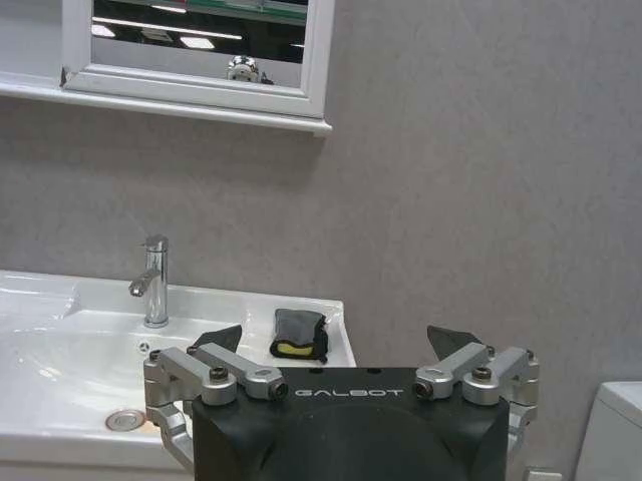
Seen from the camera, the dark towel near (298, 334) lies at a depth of 75.5 centimetres.
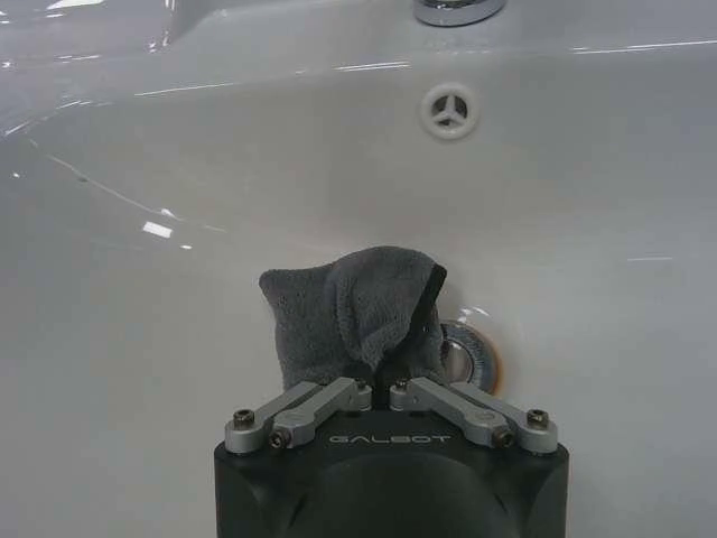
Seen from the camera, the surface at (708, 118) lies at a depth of 18.9 centimetres.
